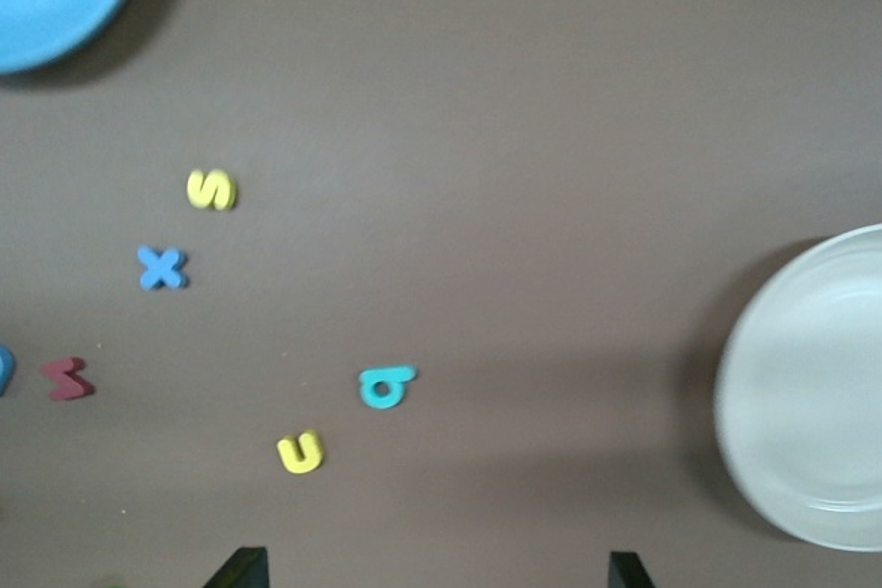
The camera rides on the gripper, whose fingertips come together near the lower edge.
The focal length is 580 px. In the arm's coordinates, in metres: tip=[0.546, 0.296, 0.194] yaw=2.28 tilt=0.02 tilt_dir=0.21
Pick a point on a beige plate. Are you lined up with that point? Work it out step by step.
Beige plate: pixel (843, 387)
Where the gripper would land: (463, 408)
Offset right in the picture ≈ 0.235 m
Offset up in the picture ≈ 0.011 m
Picture right, in the arm's axes = (cos(yaw), sin(yaw)) = (cos(2.28), sin(2.28)) = (-0.651, 0.759)
Picture up, in the arm's axes = (-sin(yaw), cos(yaw)) = (-0.759, -0.651)
Move = offset right * picture right + offset up * picture up = 0.235 * (-0.651, 0.759) + 0.011 * (-0.759, -0.651) = (-0.161, 0.171) m
New position = tip + move = (0.546, 0.296) + (-0.161, 0.171) = (0.385, 0.467) m
Length of the move = sqrt((-0.161)^2 + 0.171^2) = 0.235 m
Lined up (within 0.02 m)? 0.235 >= 0.02, so no
